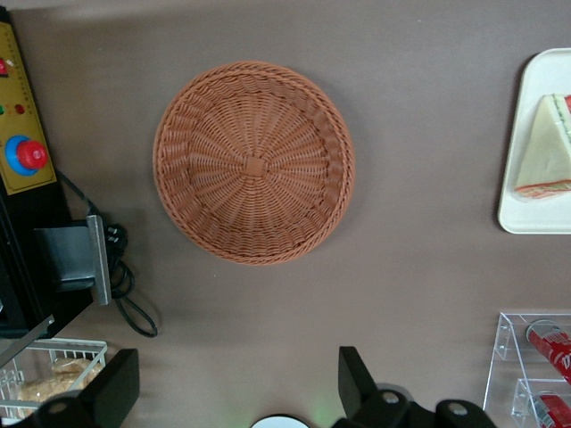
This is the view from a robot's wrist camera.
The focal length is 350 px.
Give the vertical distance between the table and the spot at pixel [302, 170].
about 1.6 cm
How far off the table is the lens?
about 54.2 cm
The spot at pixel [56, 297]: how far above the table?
about 8.5 cm
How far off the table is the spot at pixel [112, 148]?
about 0.0 cm
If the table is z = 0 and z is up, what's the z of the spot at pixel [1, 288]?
about 14.2 cm
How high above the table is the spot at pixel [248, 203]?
about 1.7 cm
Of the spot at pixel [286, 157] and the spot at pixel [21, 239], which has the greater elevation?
the spot at pixel [21, 239]
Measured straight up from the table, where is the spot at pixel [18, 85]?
about 3.2 cm
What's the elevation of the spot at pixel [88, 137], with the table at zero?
about 0.0 cm
